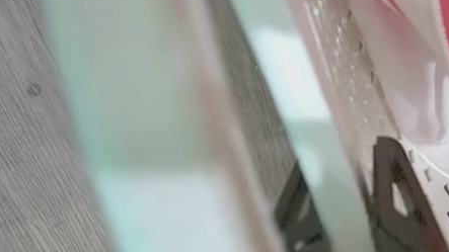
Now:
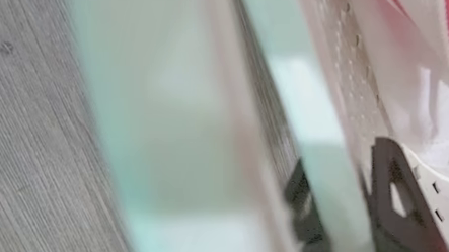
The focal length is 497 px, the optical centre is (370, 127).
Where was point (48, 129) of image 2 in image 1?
[79, 165]
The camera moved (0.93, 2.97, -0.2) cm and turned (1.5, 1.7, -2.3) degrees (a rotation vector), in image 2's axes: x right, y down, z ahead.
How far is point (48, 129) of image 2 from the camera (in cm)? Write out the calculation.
Match in image 1: (79, 165)
Lens distortion: too large to triangulate
Depth by eye ≈ 38.1 cm
